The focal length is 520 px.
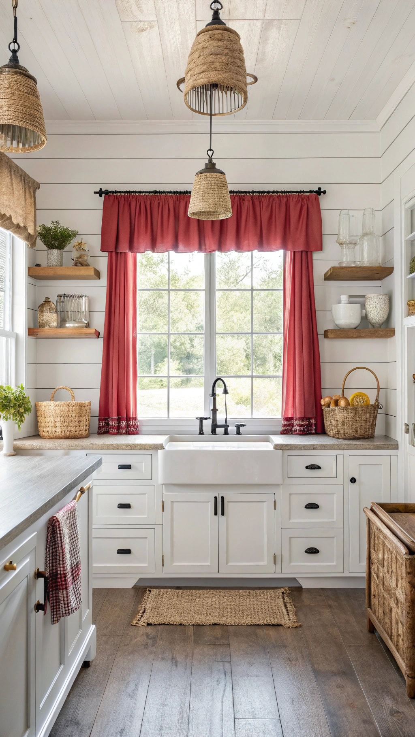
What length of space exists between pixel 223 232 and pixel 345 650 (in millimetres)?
2633

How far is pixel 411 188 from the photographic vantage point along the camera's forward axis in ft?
10.1

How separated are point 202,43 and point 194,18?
4.16 feet

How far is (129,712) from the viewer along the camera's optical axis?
2.05 m

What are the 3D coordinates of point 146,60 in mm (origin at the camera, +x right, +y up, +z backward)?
(-344, 1729, -2930)

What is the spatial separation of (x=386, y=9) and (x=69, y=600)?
9.59 feet

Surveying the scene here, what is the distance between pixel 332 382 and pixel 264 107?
1.93 metres

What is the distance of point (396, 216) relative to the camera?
3344 millimetres

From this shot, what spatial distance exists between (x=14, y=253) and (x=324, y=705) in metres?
3.06

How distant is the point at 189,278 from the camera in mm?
3789

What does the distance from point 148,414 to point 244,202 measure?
1.65 m

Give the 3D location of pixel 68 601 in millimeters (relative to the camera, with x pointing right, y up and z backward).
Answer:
(-487, -816, -1827)

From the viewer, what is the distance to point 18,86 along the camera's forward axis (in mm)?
1477

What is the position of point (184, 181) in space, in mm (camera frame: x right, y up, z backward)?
(-163, 1331, -3719)

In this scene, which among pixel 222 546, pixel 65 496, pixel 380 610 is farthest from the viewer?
pixel 222 546

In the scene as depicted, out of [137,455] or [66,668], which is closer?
[66,668]

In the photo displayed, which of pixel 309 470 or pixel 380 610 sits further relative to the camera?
pixel 309 470

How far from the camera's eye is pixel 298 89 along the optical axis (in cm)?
325

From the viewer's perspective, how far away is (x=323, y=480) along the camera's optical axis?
3256 millimetres

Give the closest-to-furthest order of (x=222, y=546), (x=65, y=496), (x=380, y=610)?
(x=65, y=496) < (x=380, y=610) < (x=222, y=546)

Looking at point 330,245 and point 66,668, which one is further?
point 330,245

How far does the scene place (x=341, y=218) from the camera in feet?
11.7

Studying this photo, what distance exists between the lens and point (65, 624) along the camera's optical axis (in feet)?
6.56
